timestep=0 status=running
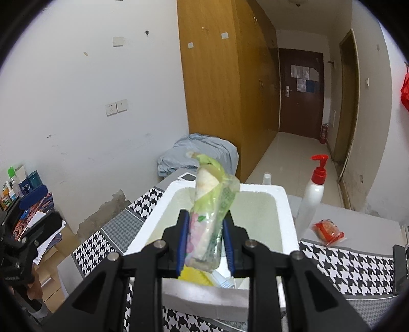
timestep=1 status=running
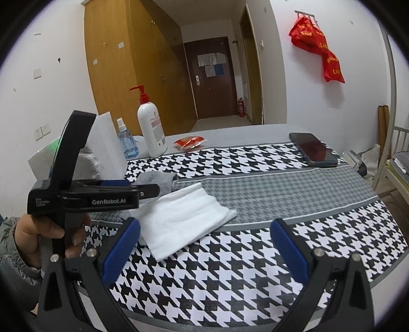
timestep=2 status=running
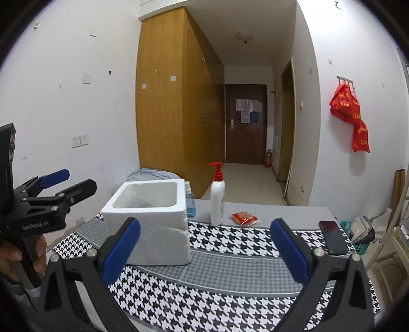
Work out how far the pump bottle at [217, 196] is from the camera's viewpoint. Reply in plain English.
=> It's roughly 44.5 centimeters from the lens.
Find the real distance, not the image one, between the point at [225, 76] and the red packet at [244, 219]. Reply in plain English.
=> Roughly 390.0 centimeters in a straight line.
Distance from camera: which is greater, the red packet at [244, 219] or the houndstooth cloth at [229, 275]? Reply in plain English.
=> The red packet is more distant.
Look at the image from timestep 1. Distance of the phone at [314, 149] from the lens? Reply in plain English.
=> It's 28.4 centimeters away.
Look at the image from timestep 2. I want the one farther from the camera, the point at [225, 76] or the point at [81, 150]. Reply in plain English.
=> The point at [225, 76] is more distant.
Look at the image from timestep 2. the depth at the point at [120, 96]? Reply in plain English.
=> Approximately 126.8 centimeters.
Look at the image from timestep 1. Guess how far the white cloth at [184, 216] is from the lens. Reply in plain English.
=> It's roughly 20.2 centimeters from the lens.
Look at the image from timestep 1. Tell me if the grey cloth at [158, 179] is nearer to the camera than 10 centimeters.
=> No
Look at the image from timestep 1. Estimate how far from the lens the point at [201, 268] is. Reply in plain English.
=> It's 14.6 centimeters away.
